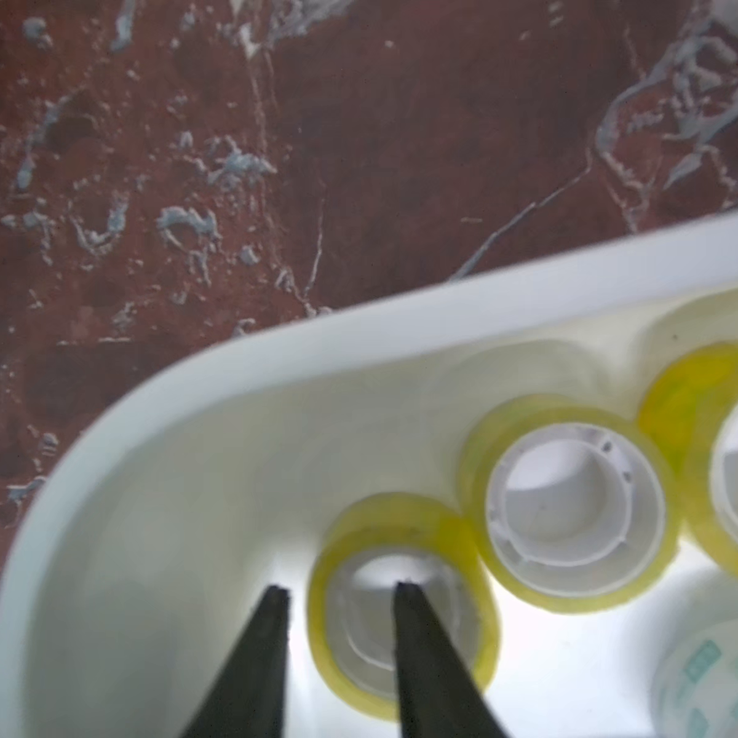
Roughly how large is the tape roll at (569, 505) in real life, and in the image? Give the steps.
True span ≈ 4.2 cm
Opposite edges: (477, 541), (662, 459)
Span in the image = √((662 - 477)² + (541 - 459)²) = 202 px
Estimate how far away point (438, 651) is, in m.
0.07
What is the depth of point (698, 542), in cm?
8.9
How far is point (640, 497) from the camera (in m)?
0.09
